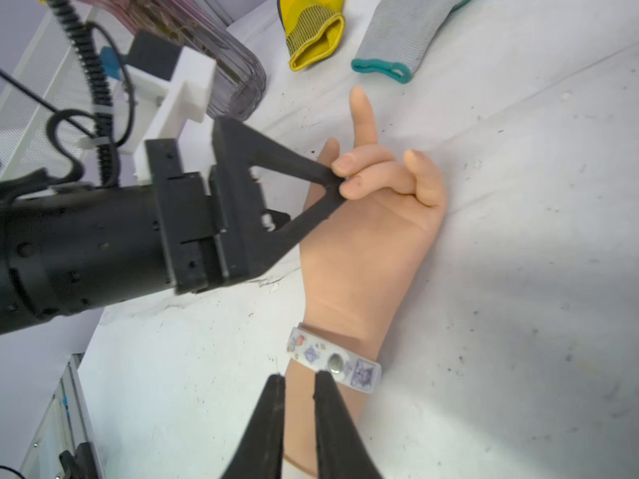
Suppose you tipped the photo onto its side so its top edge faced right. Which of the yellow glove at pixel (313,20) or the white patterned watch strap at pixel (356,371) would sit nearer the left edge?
the white patterned watch strap
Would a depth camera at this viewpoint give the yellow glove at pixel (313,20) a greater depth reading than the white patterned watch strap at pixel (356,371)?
yes
